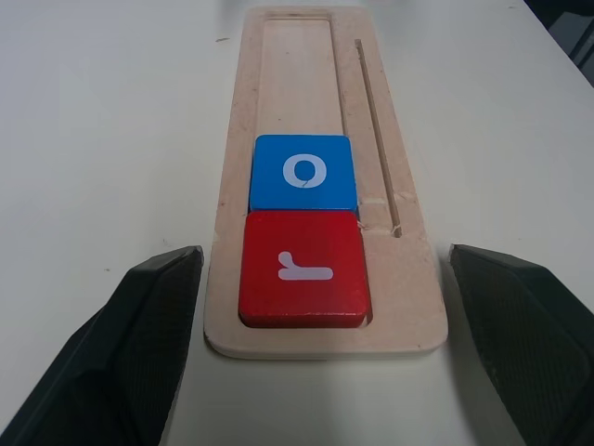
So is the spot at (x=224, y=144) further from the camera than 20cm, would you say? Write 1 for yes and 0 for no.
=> 0
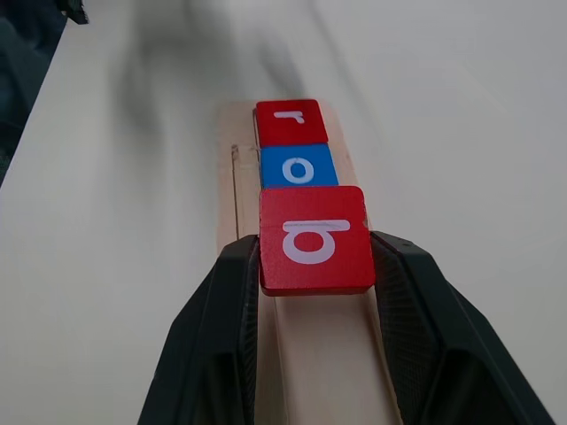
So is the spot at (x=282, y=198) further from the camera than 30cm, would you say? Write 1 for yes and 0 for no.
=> 0
